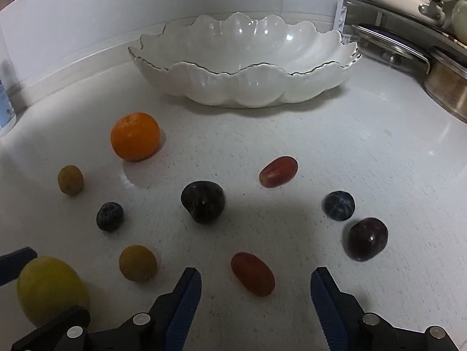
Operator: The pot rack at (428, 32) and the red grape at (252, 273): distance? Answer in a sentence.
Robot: The distance from the pot rack at (428, 32) to the red grape at (252, 273) is 700 millimeters.
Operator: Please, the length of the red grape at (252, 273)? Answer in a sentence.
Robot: In real life, the red grape at (252, 273) is about 30 millimeters long.
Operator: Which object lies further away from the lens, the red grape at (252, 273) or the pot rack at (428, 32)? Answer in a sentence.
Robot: Of the red grape at (252, 273) and the pot rack at (428, 32), the one with the larger depth is the pot rack.
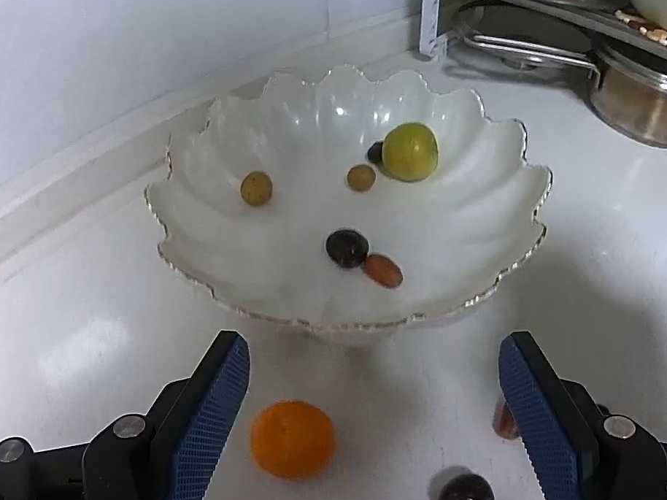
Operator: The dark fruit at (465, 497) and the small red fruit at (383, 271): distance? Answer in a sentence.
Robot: The distance from the dark fruit at (465, 497) to the small red fruit at (383, 271) is 156 millimeters.
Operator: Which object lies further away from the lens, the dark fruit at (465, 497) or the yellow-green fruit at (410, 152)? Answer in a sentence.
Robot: Of the dark fruit at (465, 497) and the yellow-green fruit at (410, 152), the one with the larger depth is the yellow-green fruit.
